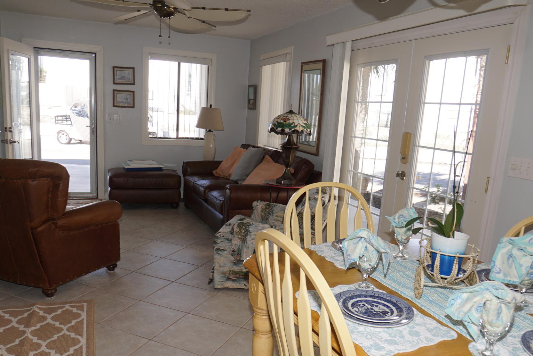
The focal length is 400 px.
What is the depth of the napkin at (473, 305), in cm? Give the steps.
Edges: (444, 310), (524, 297)
Actual size ~ 21.2 cm
Apparent size = sqrt((524 - 444)**2 + (310 - 297)**2) = 81 px
Depth = focal length * actual size / apparent size = 400 * 21.2 / 81 = 104.7 cm
